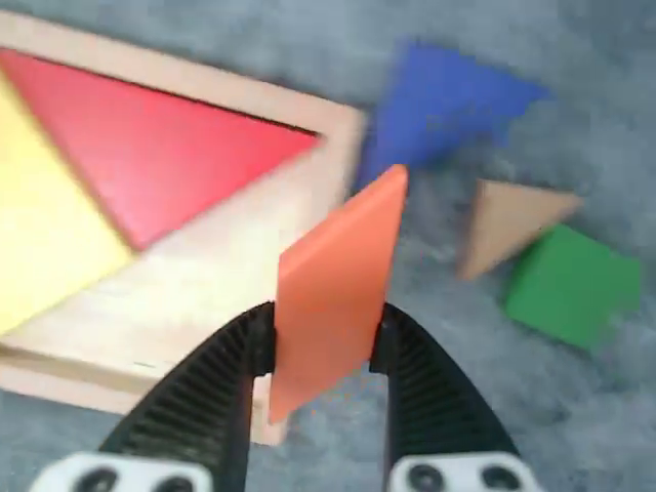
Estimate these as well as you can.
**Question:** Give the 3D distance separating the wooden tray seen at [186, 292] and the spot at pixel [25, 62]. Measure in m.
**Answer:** 0.084 m.

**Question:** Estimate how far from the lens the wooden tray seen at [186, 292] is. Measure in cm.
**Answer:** 15.8 cm.

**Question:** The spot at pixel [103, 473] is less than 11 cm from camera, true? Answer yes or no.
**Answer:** Yes.

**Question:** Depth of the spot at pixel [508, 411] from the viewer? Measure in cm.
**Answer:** 17.6 cm.

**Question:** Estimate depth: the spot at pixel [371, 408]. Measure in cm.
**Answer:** 17.4 cm.

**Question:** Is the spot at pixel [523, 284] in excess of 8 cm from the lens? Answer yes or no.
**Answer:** Yes.

